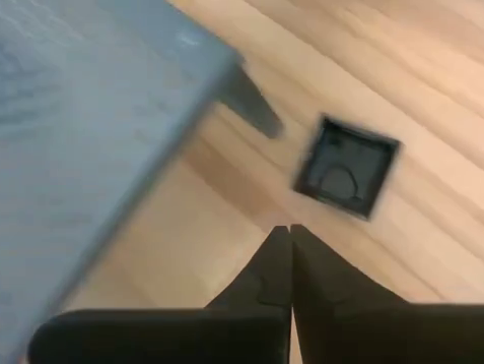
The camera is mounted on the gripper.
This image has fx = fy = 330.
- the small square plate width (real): 0.060 m
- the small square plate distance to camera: 0.253 m
